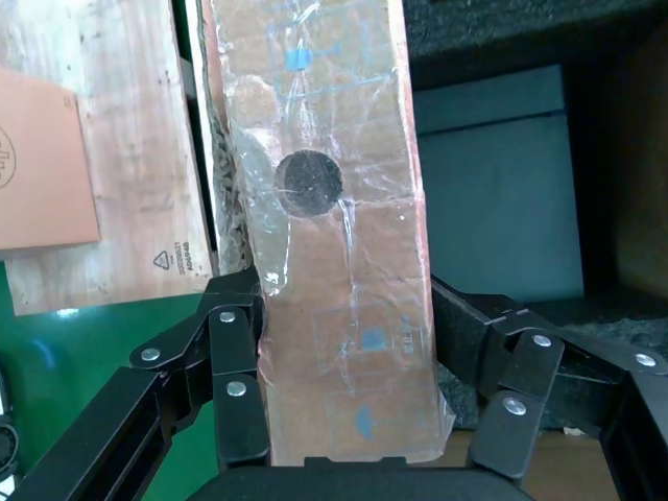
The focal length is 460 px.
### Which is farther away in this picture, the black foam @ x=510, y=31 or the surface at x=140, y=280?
The surface at x=140, y=280, I'd say.

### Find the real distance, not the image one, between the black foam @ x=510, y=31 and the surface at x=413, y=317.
It comes to 0.276 metres.

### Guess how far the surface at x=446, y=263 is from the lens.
Estimated at 0.455 metres.

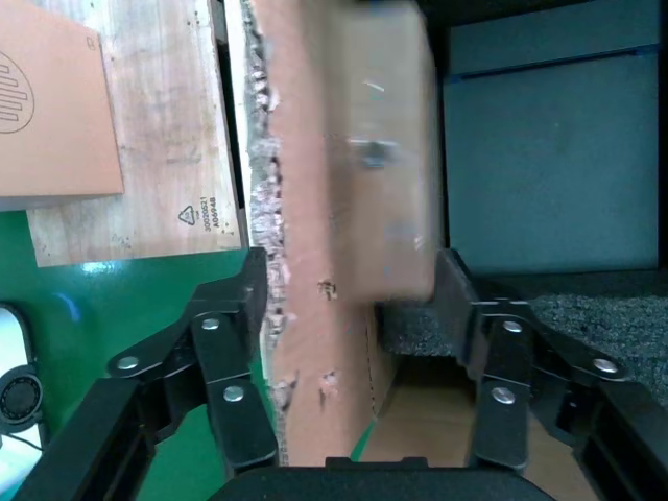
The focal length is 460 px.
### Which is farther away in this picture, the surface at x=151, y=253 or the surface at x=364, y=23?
The surface at x=151, y=253, I'd say.

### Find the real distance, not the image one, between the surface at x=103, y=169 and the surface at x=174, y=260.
It comes to 0.277 metres.

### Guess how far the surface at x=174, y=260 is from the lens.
Estimated at 1.174 metres.

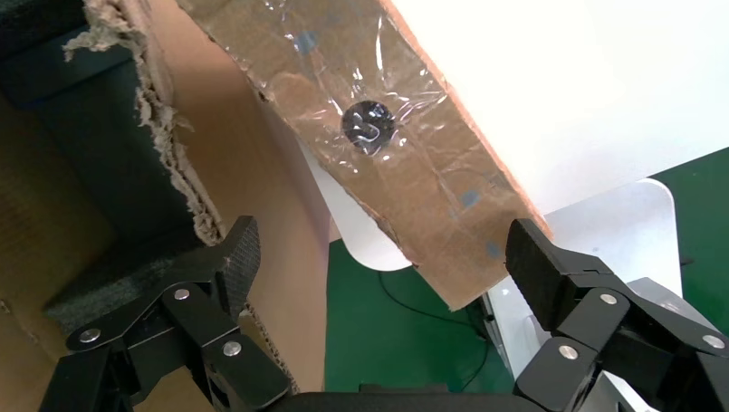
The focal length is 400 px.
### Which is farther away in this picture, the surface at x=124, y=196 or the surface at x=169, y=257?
The surface at x=124, y=196, I'd say.

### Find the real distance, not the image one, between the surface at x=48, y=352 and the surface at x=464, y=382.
It comes to 1.526 metres.

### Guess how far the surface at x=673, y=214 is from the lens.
Estimated at 0.860 metres.

